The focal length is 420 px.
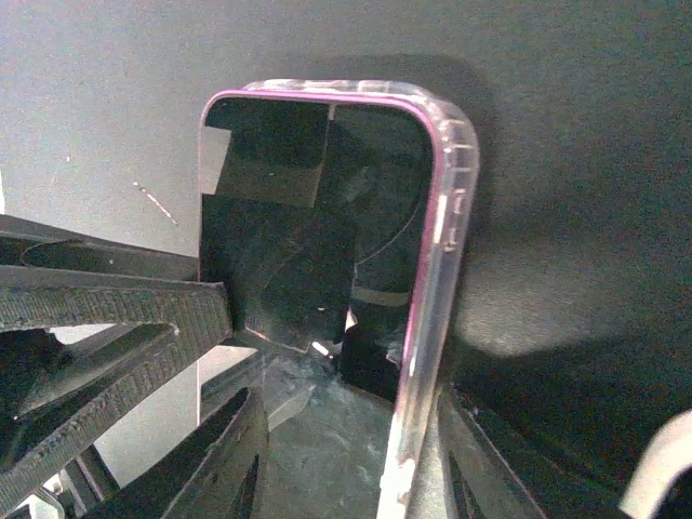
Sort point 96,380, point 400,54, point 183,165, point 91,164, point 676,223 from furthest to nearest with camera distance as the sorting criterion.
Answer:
point 91,164, point 183,165, point 96,380, point 400,54, point 676,223

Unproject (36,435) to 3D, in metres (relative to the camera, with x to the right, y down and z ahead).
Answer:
(-0.076, 0.043, 0.104)

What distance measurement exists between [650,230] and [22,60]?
0.372 metres

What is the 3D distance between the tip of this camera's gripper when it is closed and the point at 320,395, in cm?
2.7

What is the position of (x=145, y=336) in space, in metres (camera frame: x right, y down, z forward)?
(-0.061, 0.024, 0.132)

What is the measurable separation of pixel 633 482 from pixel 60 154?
0.315 meters

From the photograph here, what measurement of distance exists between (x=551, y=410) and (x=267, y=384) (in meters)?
0.087

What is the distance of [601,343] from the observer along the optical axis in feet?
0.240

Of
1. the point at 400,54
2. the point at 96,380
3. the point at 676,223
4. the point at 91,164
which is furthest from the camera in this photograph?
the point at 91,164

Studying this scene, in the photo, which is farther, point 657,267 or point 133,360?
point 133,360

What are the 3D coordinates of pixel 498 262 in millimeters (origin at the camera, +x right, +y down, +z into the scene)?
(31, 0, 84)

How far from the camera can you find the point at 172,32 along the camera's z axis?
15.2 centimetres

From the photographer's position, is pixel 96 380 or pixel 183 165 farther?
pixel 183 165

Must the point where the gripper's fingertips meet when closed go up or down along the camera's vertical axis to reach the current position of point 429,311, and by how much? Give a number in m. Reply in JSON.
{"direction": "up", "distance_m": 0.022}

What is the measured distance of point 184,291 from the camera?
111 mm

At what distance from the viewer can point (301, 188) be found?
4.14 inches

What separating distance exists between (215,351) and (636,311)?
140 millimetres

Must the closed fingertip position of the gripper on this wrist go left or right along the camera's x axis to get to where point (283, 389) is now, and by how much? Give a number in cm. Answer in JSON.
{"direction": "left", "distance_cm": 2.1}

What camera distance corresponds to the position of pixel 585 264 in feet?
0.240

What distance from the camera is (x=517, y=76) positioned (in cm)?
7.6

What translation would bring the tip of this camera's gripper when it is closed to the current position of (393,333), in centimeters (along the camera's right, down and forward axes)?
(0.9, -1.6, 0.6)

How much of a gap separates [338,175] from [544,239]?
47mm

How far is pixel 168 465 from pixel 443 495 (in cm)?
6.9

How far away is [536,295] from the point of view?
8.0 centimetres

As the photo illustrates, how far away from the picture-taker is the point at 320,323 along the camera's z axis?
4.41 inches

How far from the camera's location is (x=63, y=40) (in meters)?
0.227

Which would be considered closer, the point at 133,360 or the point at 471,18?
the point at 471,18
